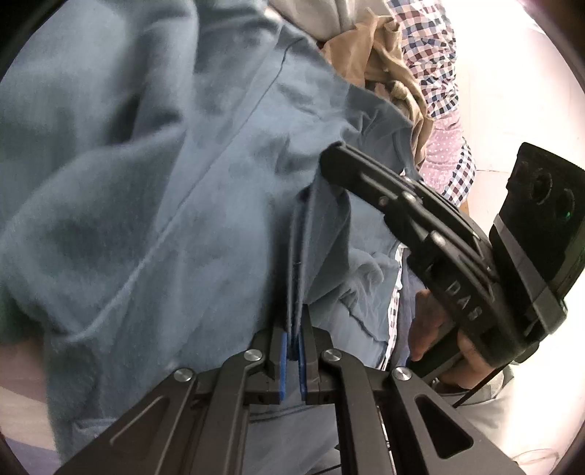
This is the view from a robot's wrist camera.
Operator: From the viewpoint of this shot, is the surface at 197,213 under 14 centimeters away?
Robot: Yes.
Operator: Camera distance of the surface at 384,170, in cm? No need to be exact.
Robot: 11 centimeters.
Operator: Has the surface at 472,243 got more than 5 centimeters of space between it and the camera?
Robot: Yes.
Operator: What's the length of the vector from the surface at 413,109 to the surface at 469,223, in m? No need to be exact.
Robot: 0.20 meters.
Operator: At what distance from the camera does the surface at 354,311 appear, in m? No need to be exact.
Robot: 0.24 meters.
